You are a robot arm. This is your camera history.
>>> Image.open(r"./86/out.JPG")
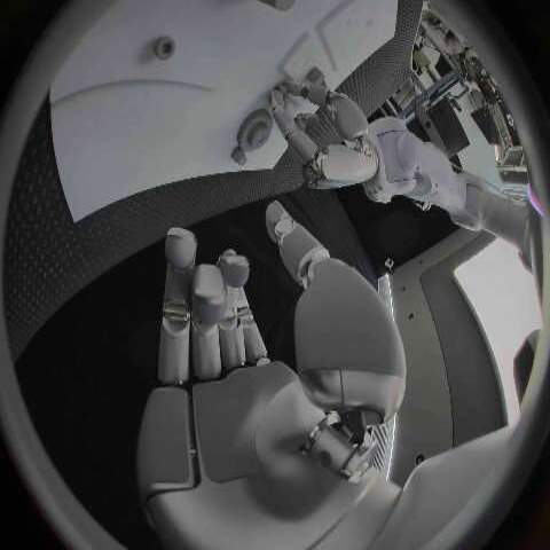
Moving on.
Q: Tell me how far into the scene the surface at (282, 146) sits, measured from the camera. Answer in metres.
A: 0.304
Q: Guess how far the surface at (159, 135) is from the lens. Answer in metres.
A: 0.104
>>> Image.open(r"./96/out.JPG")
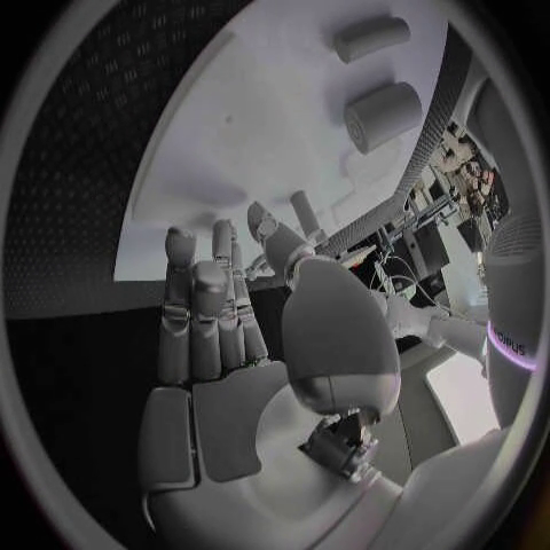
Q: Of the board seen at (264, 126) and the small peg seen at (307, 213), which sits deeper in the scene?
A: small peg
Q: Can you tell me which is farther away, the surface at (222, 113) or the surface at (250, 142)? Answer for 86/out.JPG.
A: surface at (250, 142)
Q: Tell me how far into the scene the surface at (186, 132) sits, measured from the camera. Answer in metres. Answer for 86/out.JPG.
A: 0.126
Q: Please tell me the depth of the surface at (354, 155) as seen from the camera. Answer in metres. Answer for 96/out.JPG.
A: 0.133
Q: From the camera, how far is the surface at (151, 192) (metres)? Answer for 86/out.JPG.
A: 0.158
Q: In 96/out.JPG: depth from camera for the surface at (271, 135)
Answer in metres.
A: 0.080
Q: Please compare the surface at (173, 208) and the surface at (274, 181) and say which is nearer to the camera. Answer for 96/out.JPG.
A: surface at (173, 208)
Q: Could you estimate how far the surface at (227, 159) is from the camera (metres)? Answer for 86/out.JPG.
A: 0.216
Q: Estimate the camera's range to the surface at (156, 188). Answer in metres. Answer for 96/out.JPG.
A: 0.072
